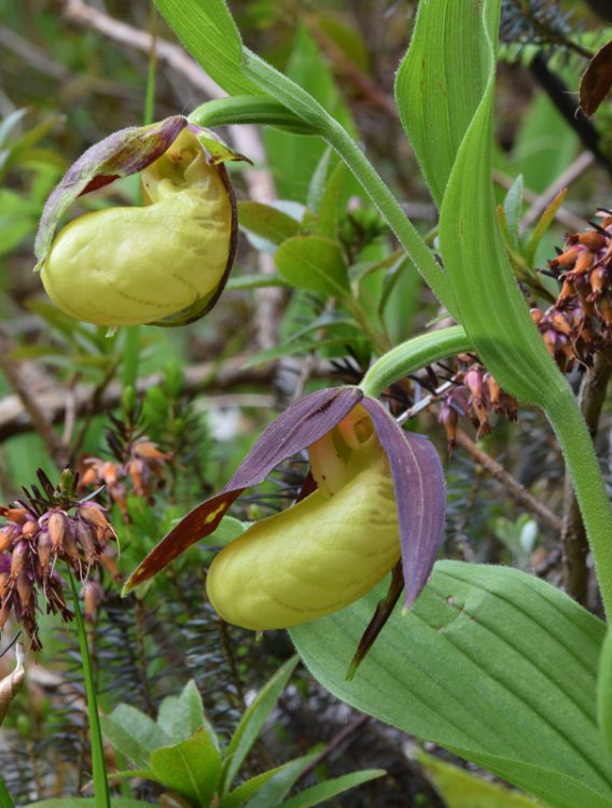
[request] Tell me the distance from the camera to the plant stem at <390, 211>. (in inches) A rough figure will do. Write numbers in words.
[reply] Ten inches
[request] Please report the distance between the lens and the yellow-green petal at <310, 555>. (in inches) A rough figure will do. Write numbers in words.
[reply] Nine inches
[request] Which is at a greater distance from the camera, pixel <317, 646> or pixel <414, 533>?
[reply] Pixel <317, 646>
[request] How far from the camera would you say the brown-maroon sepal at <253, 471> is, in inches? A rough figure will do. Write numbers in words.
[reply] Ten inches
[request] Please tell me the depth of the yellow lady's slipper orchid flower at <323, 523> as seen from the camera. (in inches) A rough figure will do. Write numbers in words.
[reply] Nine inches
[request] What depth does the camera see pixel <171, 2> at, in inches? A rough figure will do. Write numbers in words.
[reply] Ten inches
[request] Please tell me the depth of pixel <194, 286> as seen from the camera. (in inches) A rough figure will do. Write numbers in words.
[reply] Ten inches
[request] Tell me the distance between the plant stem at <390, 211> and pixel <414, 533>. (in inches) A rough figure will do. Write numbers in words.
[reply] Three inches
